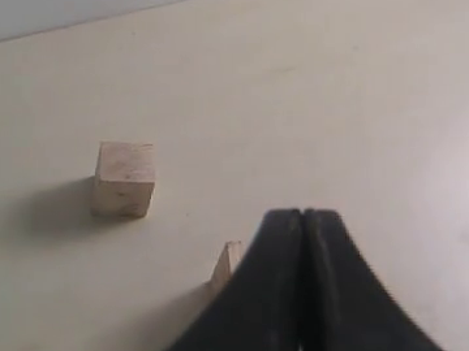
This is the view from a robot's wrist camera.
Query: From this photo, how wide is the small pale cube at (125, 173)? Roughly is fine. Spell it out.
Result: four centimetres
